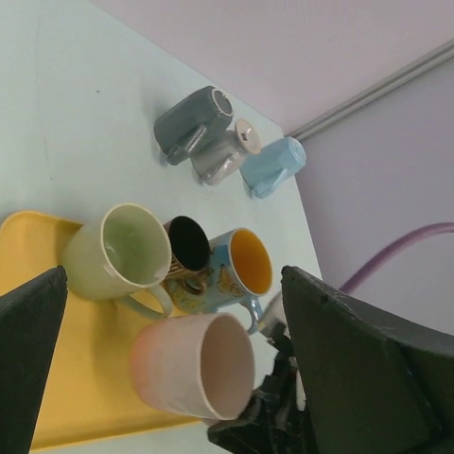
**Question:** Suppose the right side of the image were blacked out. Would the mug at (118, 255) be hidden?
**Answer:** no

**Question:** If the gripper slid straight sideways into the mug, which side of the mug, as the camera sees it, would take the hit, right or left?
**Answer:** right

